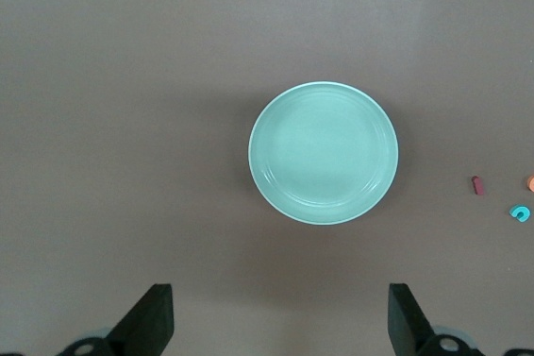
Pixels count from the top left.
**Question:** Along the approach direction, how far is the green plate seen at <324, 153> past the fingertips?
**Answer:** 34.3 cm

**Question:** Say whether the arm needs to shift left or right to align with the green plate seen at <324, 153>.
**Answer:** Right

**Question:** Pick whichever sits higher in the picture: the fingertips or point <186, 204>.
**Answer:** Point <186, 204>

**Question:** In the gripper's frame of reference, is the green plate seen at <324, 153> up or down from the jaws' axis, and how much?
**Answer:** Up: 3.2 cm

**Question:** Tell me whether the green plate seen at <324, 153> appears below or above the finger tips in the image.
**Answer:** Above

